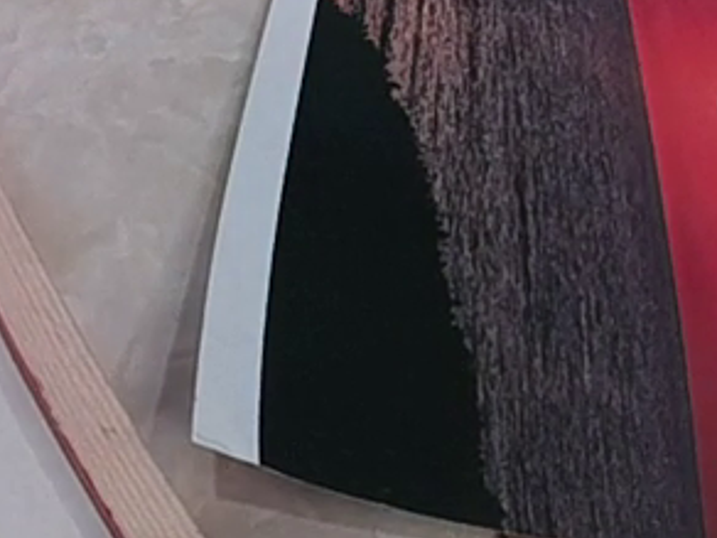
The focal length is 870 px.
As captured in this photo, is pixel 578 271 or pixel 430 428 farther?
pixel 578 271

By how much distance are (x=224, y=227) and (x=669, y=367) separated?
14.2 cm

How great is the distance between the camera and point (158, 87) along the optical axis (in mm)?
272

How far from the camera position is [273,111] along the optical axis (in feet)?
0.902

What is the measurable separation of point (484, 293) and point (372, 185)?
48mm

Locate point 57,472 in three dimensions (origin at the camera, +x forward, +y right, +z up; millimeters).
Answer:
(192, -71, -47)

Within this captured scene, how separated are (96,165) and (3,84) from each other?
0.150 ft

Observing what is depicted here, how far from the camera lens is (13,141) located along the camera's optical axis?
0.247m

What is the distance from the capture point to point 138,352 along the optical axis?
0.726ft

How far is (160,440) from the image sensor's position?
0.689 ft

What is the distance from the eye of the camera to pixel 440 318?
247 millimetres

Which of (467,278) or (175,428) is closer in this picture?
(175,428)

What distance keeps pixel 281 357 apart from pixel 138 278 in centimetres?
4.5

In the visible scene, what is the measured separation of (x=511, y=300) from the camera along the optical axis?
25.6 cm

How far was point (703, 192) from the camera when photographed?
30.7cm

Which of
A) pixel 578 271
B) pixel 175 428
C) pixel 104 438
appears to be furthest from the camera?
pixel 578 271

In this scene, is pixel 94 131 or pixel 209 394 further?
pixel 94 131

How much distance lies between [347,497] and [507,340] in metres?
0.068

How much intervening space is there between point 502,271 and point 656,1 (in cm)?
19.2

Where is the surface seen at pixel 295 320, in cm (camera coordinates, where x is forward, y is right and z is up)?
(23.5, -1.7, -1.4)

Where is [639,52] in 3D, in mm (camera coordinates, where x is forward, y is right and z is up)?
(344, 116, 92)

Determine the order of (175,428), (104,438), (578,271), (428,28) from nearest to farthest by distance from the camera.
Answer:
(104,438) < (175,428) < (578,271) < (428,28)

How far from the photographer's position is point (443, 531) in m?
0.215
